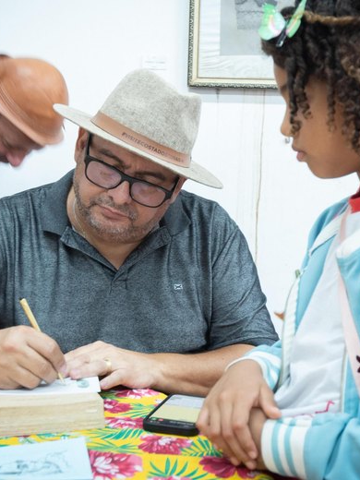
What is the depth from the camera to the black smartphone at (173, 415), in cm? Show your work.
Opposite edges: (142, 420), (197, 420)
Physical size across the line of sight ≈ 9.3 cm
Size in pixels = 197 - 142 = 55 px
Focal length ≈ 620 px
Distance = focal length * physical size / size in pixels = 620 * 9.3 / 55 = 104.8 cm
